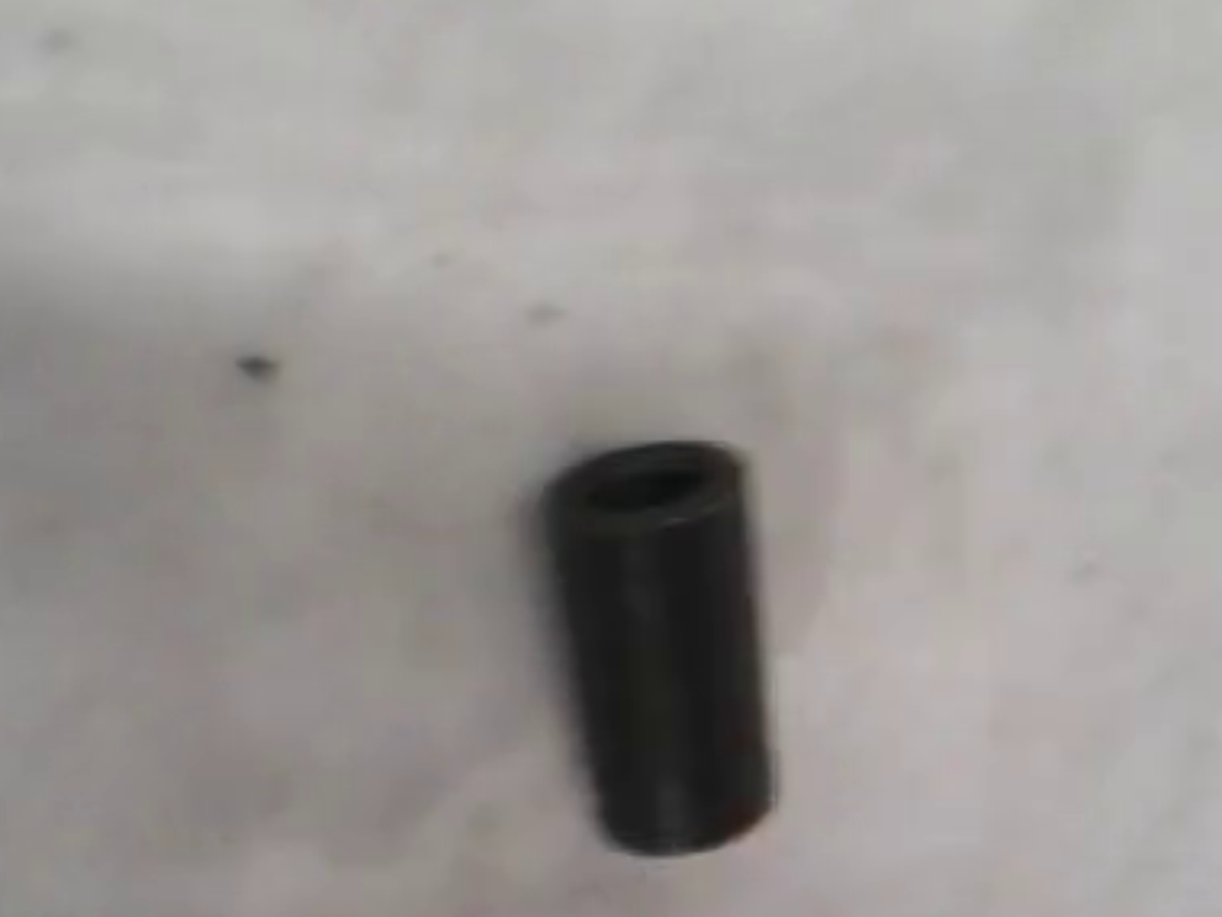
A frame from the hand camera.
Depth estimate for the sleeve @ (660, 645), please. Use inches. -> 5.3 inches.
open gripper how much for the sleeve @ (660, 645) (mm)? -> 18 millimetres.
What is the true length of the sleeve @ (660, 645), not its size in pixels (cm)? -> 3.7 centimetres.
